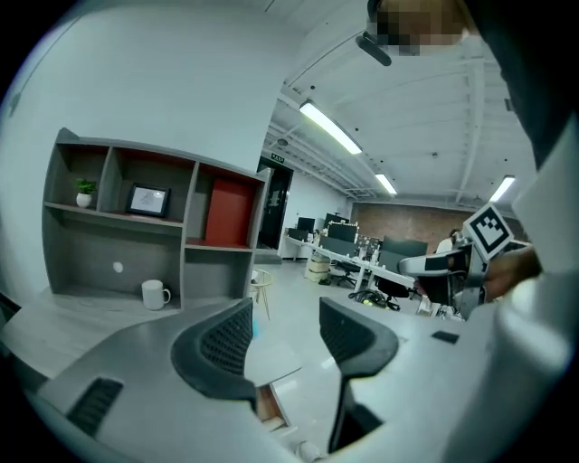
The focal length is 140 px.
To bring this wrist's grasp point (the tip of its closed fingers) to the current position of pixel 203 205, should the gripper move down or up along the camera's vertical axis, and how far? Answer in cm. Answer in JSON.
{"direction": "up", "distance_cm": 16.1}

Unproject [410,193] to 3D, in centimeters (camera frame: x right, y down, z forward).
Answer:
(395.2, -122.8, 351.3)

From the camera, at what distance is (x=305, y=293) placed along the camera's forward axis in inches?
89.99

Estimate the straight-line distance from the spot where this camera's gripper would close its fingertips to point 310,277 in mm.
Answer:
3051

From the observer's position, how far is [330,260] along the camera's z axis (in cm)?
303.1

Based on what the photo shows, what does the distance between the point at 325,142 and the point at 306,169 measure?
1.178 m

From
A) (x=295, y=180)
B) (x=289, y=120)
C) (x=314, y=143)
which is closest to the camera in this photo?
(x=289, y=120)

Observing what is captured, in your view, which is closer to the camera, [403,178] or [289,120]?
[289,120]

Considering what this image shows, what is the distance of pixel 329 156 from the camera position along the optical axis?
112.39 inches

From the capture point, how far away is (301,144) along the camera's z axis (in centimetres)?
255.4

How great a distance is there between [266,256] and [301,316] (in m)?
2.184

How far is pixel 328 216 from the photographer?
4.389 meters

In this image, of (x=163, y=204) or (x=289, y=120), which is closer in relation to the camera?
(x=163, y=204)

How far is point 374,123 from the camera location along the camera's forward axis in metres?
1.596

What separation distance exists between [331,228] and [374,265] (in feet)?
3.611

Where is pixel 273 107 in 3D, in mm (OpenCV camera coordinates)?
(-87, -696, 603)

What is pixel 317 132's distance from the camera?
2203 millimetres

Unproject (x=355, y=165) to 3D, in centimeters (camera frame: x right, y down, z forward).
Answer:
(167.6, -167.4, 303.3)

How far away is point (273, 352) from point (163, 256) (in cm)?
121.2

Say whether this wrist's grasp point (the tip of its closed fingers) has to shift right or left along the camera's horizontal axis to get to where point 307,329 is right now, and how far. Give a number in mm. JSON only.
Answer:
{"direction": "right", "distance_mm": 200}

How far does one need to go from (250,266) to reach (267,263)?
3.044 m

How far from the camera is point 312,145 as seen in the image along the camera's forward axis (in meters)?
2.535

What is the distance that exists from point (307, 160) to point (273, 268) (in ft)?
9.951

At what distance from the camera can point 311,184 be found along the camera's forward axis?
4295 mm

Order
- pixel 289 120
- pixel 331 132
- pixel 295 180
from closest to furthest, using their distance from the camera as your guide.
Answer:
1. pixel 331 132
2. pixel 289 120
3. pixel 295 180

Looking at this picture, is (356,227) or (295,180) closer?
(356,227)

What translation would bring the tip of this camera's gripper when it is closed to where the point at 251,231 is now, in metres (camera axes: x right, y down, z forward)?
(-0.172, -0.051, 0.462)
